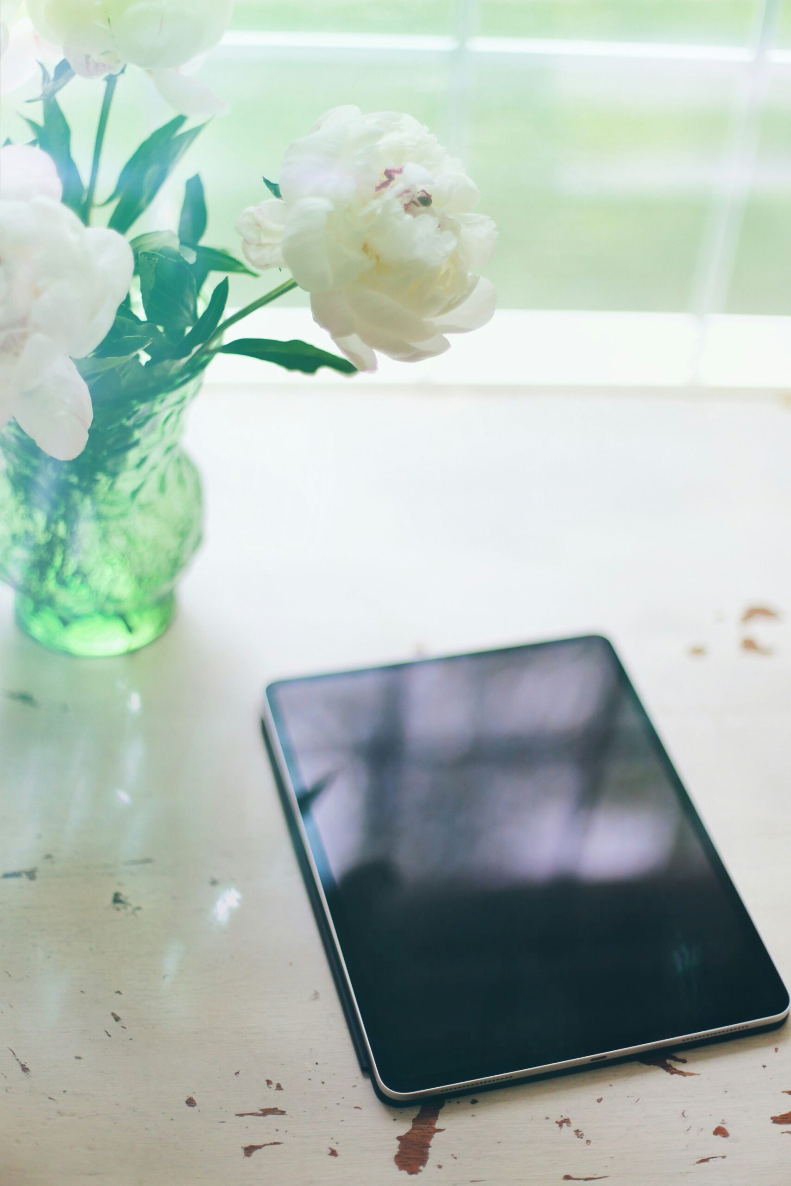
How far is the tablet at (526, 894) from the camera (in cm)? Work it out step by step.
Edge pixels: (311, 901), (699, 814)
Physical size: about 23.6 cm
Size in pixels = sqrt((699 - 311)^2 + (901 - 814)^2) = 398 px
Focal length: about 950 px
Depth = focal length * physical size / size in pixels = 950 * 23.6 / 398 = 56.3 cm
